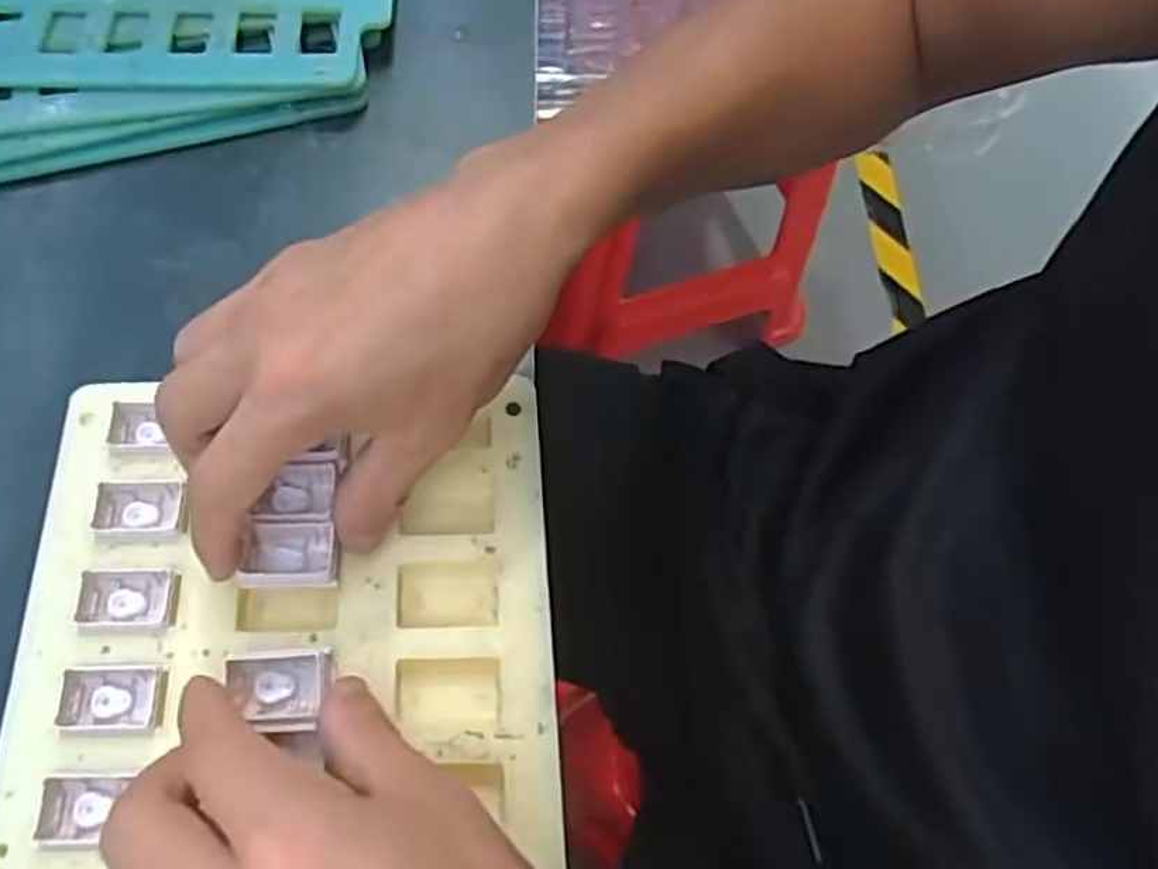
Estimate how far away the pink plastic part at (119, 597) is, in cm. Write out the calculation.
Endpoints: (78, 598), (175, 598)
Actual size ~ 3.4 cm
Size in pixels = 175 - 78 = 97 px
Focal length ~ 900 px
Depth = focal length * actual size / size in pixels = 900 * 3.4 / 97 = 31.5 cm
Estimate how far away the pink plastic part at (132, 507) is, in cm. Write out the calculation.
Endpoints: (94, 510), (182, 510)
Actual size ~ 3.2 cm
Size in pixels = 182 - 94 = 88 px
Depth = focal length * actual size / size in pixels = 900 * 3.2 / 88 = 32.7 cm
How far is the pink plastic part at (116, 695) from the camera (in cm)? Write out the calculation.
Endpoints: (60, 697), (161, 699)
Actual size ~ 3.3 cm
Size in pixels = sqrt((161 - 60)**2 + (699 - 697)**2) = 101 px
Depth = focal length * actual size / size in pixels = 900 * 3.3 / 101 = 29.4 cm
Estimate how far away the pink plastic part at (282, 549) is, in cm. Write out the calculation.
Endpoints: (244, 553), (339, 553)
Actual size ~ 3.2 cm
Size in pixels = 339 - 244 = 95 px
Depth = focal length * actual size / size in pixels = 900 * 3.2 / 95 = 30.3 cm
